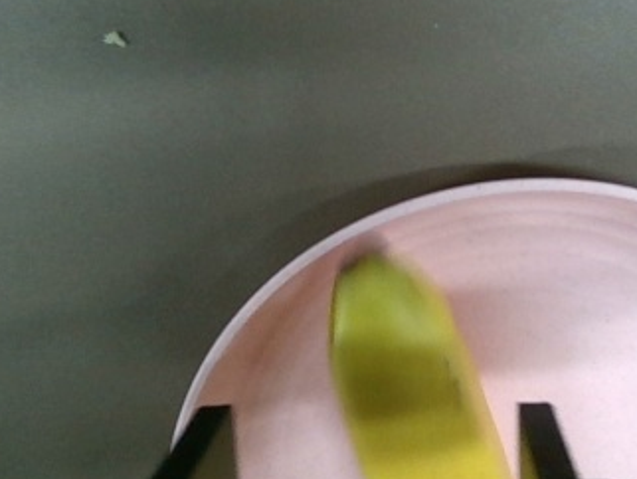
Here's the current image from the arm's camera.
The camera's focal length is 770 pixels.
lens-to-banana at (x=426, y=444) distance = 18.9 centimeters.
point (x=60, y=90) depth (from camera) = 21.0 centimeters.
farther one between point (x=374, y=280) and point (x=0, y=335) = Point (x=0, y=335).
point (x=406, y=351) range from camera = 18.4 centimeters.
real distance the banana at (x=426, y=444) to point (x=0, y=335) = 12.7 centimeters.
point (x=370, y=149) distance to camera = 20.5 centimeters.
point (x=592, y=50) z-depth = 18.8 centimeters.
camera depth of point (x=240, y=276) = 22.1 centimeters.
